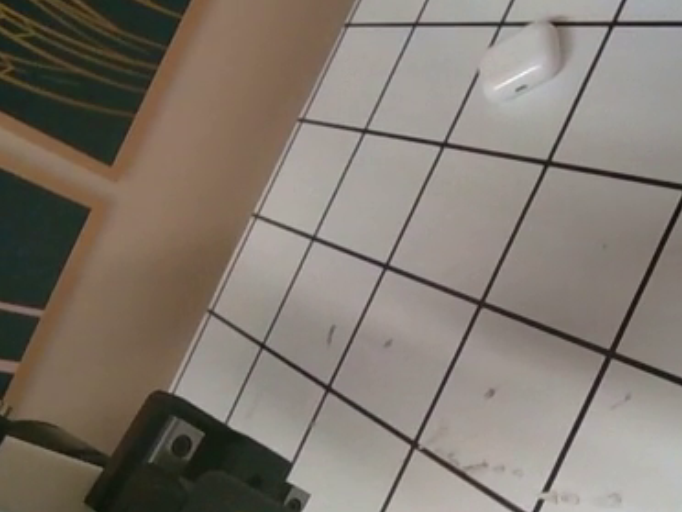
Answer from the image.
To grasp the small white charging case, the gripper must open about 6 cm.
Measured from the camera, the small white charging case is 48 cm away.
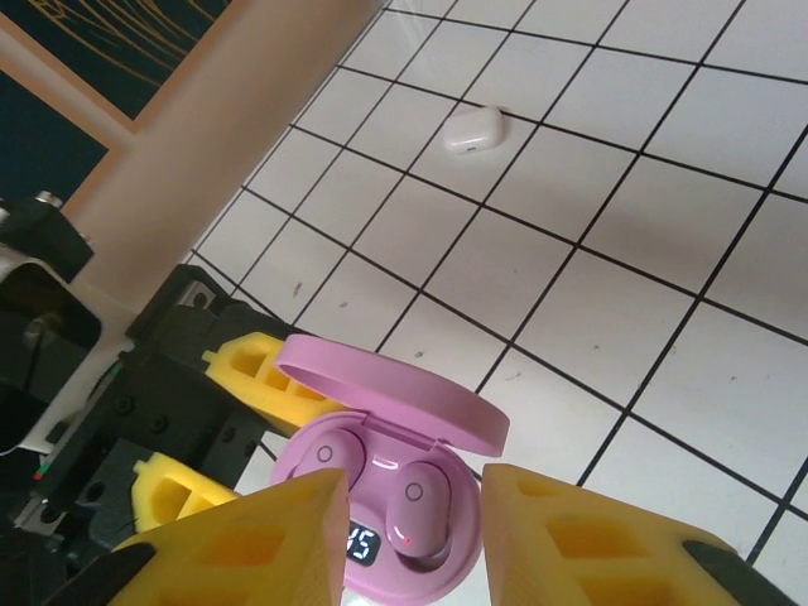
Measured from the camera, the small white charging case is 48 cm away.
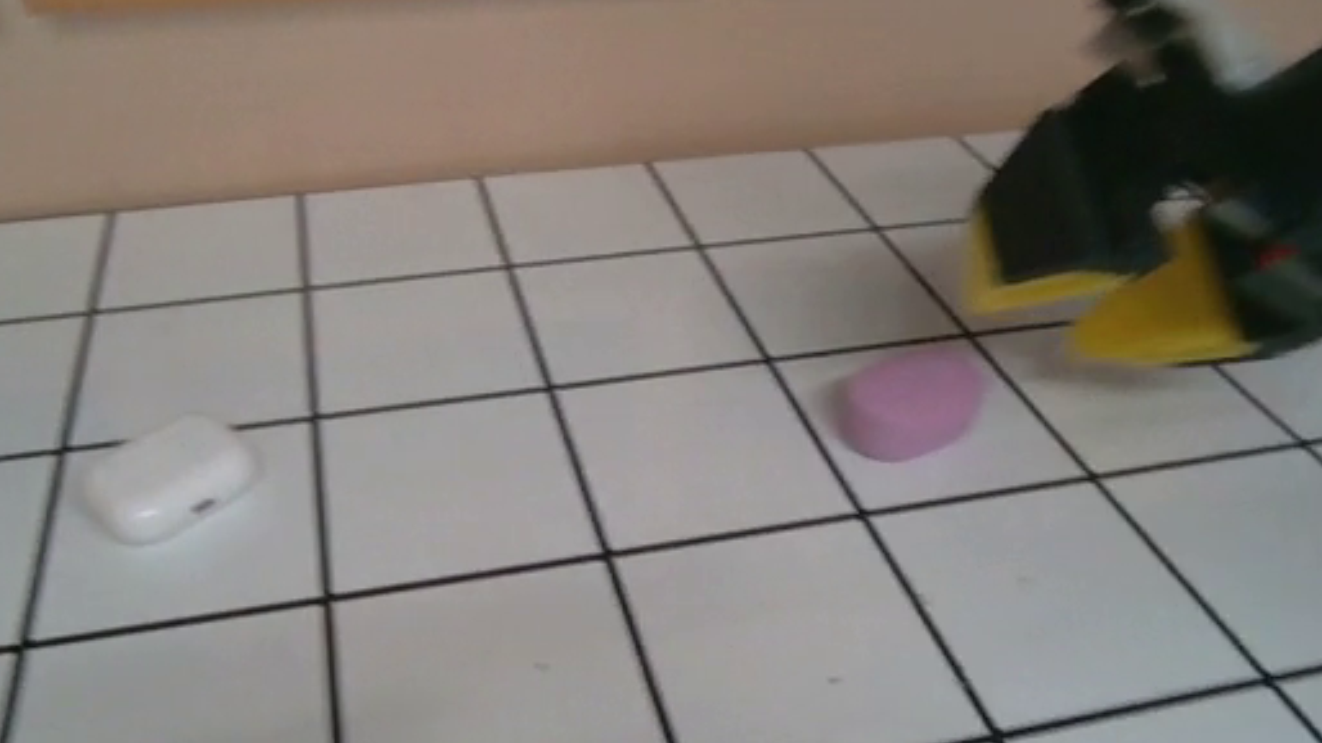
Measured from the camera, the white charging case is 37 cm away.
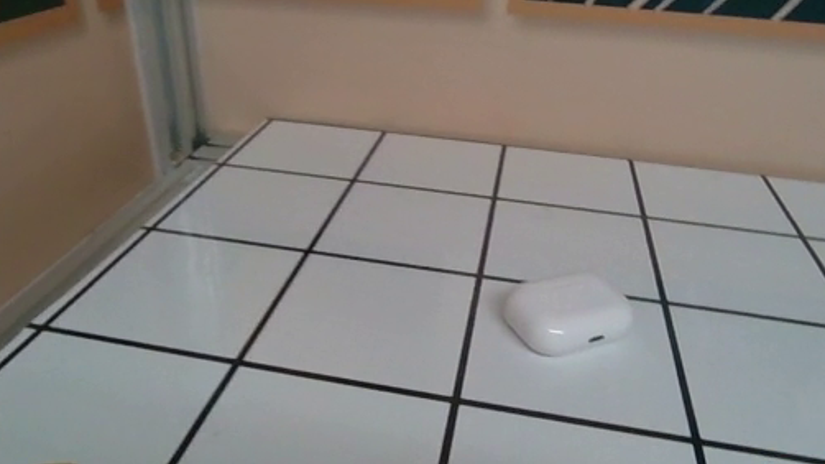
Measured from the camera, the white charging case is 31 cm away.
